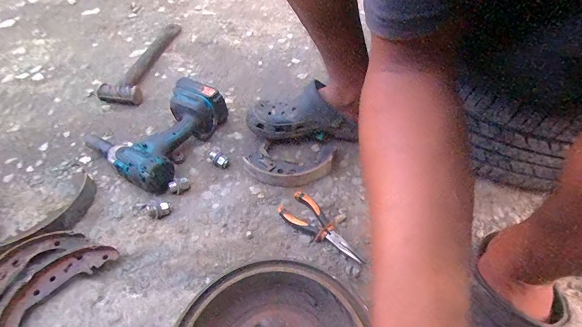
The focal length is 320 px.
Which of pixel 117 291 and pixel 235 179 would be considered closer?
pixel 117 291

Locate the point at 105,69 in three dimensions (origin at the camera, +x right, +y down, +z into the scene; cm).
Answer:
(-48.3, -24.7, 84.2)

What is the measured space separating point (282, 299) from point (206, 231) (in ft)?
0.570

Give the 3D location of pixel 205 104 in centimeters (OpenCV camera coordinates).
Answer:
(-16.8, -11.6, 63.7)

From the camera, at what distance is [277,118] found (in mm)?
609

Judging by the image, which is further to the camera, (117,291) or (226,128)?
(226,128)

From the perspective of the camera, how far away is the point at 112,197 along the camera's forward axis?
23.10 inches

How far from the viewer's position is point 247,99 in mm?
744

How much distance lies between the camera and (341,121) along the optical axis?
0.602 m

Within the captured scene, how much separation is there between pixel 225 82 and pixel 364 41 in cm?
38.3

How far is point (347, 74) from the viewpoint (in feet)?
1.816

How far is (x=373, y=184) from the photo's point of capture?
0.251 meters

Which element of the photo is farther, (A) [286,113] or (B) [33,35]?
(B) [33,35]

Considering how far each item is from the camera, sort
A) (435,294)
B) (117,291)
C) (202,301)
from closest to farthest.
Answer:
(435,294) < (202,301) < (117,291)

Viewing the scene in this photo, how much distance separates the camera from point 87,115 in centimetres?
72.5

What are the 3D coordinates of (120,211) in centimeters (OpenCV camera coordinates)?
(-29.7, 8.4, 56.1)

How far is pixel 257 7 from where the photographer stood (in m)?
1.016

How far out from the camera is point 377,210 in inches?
9.31

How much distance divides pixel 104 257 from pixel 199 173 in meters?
0.204

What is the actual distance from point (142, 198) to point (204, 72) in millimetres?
387

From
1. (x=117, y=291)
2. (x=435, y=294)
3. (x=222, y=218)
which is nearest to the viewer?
(x=435, y=294)

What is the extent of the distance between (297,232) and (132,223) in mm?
278

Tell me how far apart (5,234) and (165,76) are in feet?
1.518
